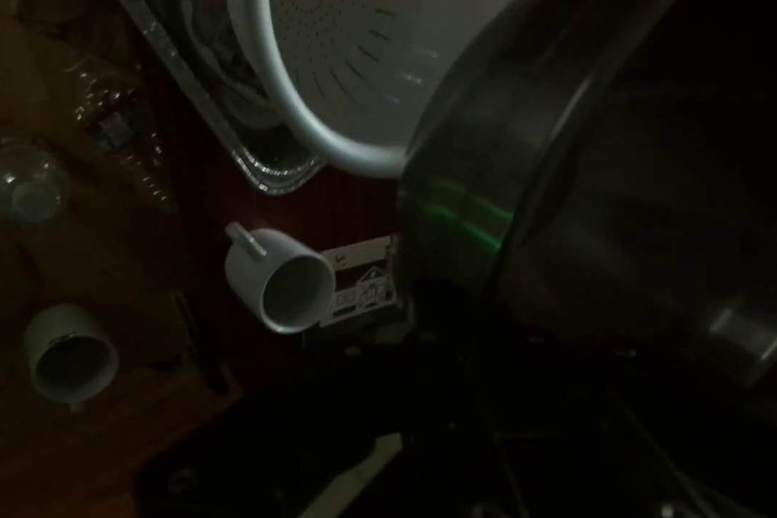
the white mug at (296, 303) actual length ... 4.5in.
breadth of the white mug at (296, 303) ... 3.1in.
